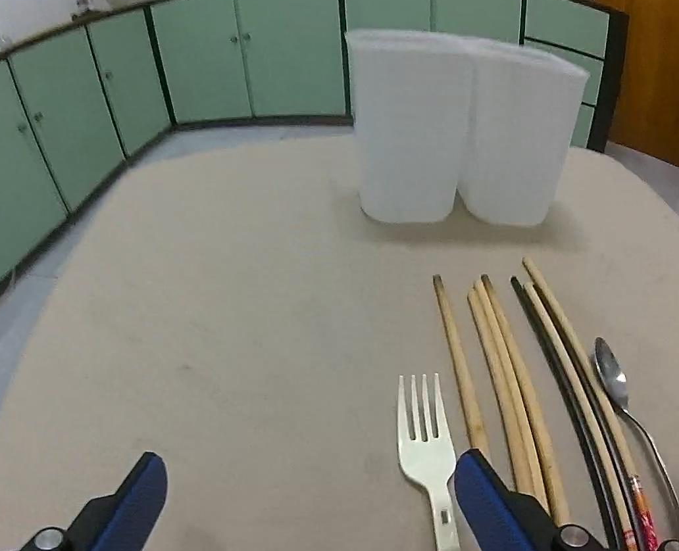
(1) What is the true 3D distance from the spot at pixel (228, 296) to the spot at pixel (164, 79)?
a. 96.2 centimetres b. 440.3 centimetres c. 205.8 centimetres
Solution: c
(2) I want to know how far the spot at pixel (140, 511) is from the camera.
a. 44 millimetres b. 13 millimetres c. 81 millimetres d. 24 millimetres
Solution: c
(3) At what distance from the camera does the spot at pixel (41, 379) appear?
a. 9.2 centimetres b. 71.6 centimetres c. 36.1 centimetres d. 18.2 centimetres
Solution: d
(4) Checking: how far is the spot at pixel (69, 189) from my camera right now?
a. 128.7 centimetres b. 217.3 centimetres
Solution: a
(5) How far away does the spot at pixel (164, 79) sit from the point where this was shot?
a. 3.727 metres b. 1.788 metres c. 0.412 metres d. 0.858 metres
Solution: b
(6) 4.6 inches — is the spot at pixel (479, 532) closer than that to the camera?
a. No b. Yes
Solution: b
